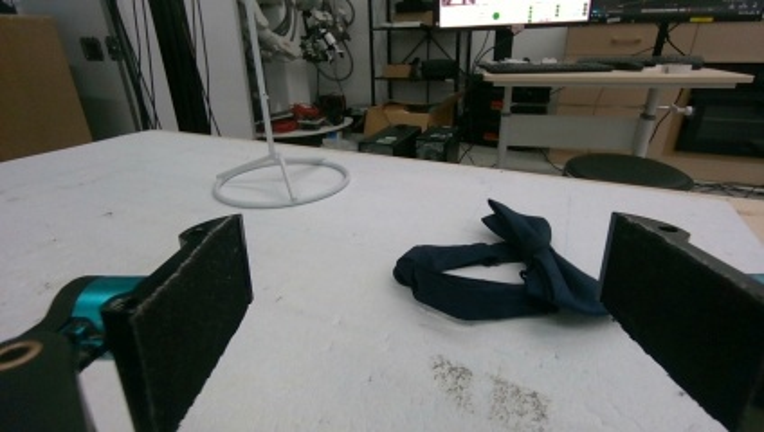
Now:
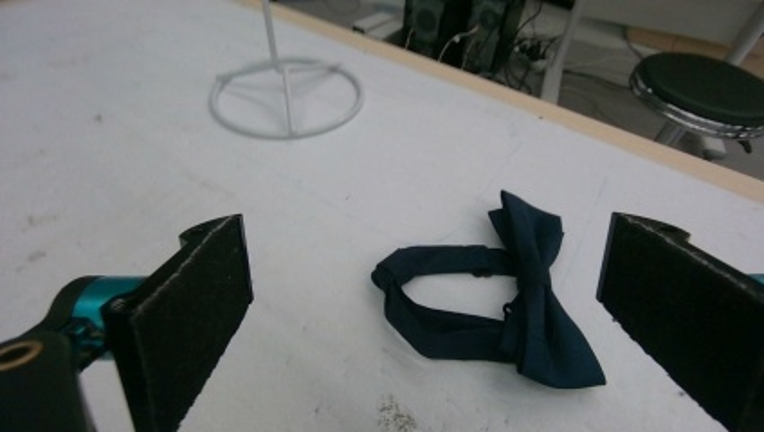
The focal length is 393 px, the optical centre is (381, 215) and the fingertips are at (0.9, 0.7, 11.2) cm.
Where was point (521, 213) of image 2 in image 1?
[512, 213]
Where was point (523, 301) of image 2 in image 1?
[536, 261]
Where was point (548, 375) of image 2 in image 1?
[580, 305]
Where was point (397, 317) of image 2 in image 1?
[427, 291]
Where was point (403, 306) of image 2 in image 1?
[431, 280]
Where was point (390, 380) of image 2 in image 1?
[434, 345]
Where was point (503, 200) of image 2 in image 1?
[494, 208]
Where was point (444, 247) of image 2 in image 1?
[452, 247]
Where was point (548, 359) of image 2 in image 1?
[575, 296]
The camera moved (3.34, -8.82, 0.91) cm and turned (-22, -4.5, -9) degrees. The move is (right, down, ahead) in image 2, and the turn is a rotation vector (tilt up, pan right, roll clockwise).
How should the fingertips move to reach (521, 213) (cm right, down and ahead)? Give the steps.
In image 1: (512, 213)
Lens distortion: small
With the camera's turn undone = (512, 213) rotated by (22, 4.5, 9) degrees = (569, 78)
Shift in y = 78 - 213 = -135 px
Pixels from centre = 78 - 215 = -137 px
Depth = (focal length * move down - pixels from centre * move ahead) / shift = (393 * (-8.82) - (-137) * 0.91) / (-135) = (-3466.26 - (-124.67)) / (-135) = -3341.59 / (-135) = 24.8 cm
Right of the camera = (x - centre x) * depth / focal length = (521 - 381) * 24.8 / 393 = 8.8 cm
Down from the camera = (y - centre y) * depth / focal length = (213 - 215) * 24.8 / 393 = -0.1 cm
From the fingertips = (right, down, depth) - fingertips = (8.8, -0.1, 24.8) - (0.9, 0.7, 11.2) = (7.9, -0.8, 13.6) cm
Between the fingers? no
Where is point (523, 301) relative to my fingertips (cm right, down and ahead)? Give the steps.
In image 1: (536, 261)
Lens distortion: small
With the camera's turn undone = (536, 261) rotated by (22, 4.5, 9) degrees = (579, 135)
Shift in y = 135 - 301 = -166 px
Pixels from centre = 135 - 215 = -80 px
Depth = (focal length * move down - pixels from centre * move ahead) / shift = (393 * (-8.82) - (-80) * 0.91) / (-166) = (-3466.26 - (-72.8)) / (-166) = -3393.46 / (-166) = 20.4 cm
Right of the camera = (x - centre x) * depth / focal length = (523 - 381) * 20.4 / 393 = 7.4 cm
Down from the camera = (y - centre y) * depth / focal length = (301 - 215) * 20.4 / 393 = 4.5 cm
From the fingertips = (right, down, depth) - fingertips = (7.4, 4.5, 20.4) - (0.9, 0.7, 11.2) = (6.5, 3.8, 9.2) cm
Between the fingers? no
